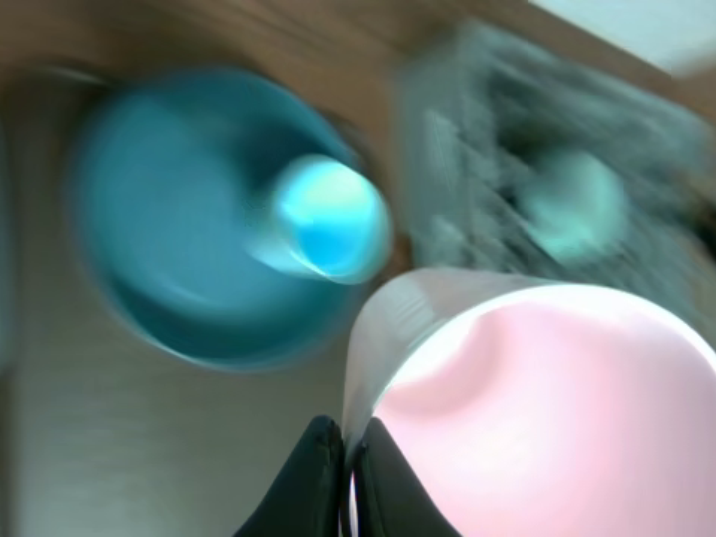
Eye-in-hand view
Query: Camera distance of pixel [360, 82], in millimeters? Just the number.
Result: 466
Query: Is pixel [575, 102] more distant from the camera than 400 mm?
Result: yes
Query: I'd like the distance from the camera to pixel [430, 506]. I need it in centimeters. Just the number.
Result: 6.1
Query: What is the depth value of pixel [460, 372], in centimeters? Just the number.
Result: 16.2
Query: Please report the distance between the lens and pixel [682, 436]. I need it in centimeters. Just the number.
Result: 10.3
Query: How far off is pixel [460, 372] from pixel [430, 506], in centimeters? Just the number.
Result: 10.5
